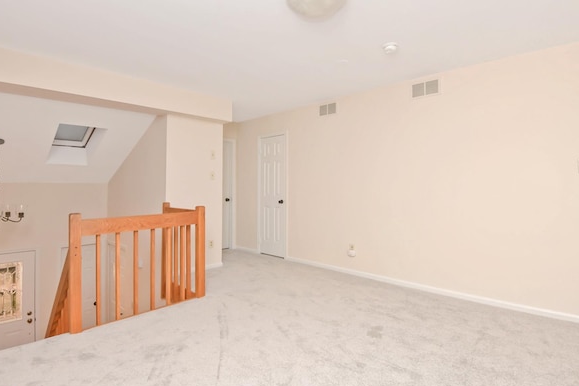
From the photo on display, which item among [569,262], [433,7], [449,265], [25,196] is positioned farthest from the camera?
[25,196]

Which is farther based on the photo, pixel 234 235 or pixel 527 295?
pixel 234 235

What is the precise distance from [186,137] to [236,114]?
1158mm

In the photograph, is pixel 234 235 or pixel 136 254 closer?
pixel 136 254

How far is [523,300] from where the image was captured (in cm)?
291

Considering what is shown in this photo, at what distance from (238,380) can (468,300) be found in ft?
8.01

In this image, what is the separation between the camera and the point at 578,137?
2.67 meters

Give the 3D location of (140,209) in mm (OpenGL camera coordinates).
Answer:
(-2058, -229, -4543)

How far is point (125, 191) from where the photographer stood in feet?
16.2

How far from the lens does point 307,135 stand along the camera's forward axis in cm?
471

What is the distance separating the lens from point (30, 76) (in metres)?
2.93

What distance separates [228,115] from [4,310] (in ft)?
14.4

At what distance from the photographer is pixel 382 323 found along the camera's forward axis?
2631mm

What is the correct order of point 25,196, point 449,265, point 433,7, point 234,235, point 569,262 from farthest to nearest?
1. point 234,235
2. point 25,196
3. point 449,265
4. point 569,262
5. point 433,7

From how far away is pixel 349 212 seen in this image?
421cm

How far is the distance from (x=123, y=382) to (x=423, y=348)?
6.13 feet

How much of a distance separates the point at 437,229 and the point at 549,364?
1.57 m

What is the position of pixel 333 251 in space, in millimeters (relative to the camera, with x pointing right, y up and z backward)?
(588, -784, -4384)

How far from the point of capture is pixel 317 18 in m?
2.26

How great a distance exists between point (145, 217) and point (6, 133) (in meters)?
2.21

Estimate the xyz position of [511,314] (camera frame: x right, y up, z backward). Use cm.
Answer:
(193, -106, -283)

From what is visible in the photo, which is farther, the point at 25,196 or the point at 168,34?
the point at 25,196

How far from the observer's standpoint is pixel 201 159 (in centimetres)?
442
